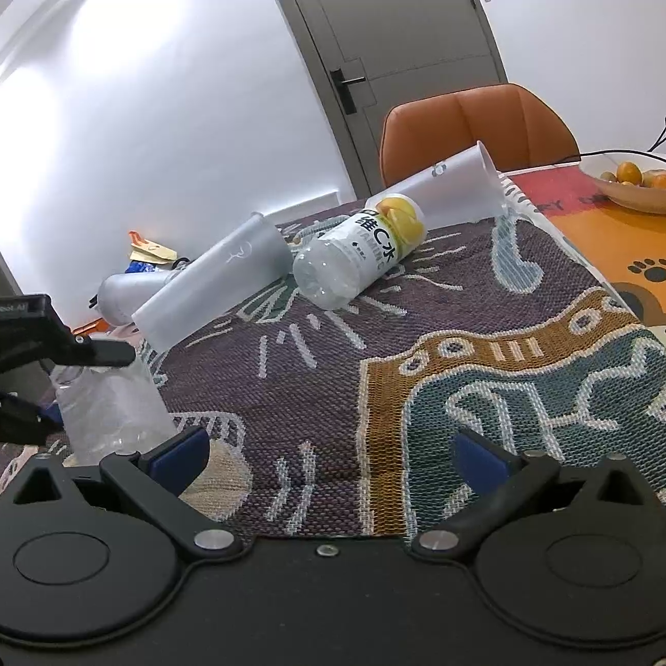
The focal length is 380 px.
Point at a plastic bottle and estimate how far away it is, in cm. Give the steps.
Pixel: (337, 264)
Endpoints: (339, 224), (380, 275)
Size in the image = √((380 - 339)² + (275 - 224)²) = 65 px
Actual size ≈ 5.7 cm
Depth = focal length × actual size / size in the image = 380 × 5.7 / 65 = 33.3 cm
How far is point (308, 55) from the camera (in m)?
1.40
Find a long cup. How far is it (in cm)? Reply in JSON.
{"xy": [252, 257], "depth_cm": 40.0}
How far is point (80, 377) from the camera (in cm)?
19.5
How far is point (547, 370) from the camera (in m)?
0.19
